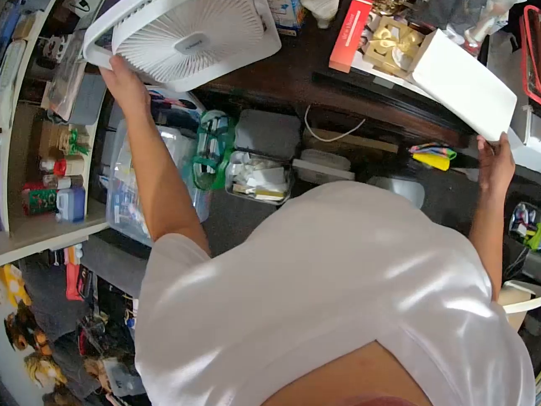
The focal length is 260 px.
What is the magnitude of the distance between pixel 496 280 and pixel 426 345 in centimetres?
29.2

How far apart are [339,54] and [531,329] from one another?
1700 mm

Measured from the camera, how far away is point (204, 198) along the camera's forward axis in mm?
1225

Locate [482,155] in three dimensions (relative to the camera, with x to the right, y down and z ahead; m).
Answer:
(0.384, -0.084, 0.344)

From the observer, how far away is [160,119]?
128.5 cm

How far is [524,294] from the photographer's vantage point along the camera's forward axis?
71.4 cm

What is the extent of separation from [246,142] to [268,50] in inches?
23.82

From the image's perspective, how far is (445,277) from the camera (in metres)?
0.173

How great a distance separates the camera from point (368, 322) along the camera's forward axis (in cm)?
16.4

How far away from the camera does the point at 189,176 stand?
1044 millimetres

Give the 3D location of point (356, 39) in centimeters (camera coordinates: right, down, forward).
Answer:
(13.8, -29.2, 36.9)

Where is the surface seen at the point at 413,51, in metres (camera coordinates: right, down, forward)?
(0.249, -0.280, 0.355)

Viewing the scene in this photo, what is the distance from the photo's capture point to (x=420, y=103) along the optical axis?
1.340 ft

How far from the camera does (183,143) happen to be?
0.940 meters

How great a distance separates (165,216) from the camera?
1.197 feet
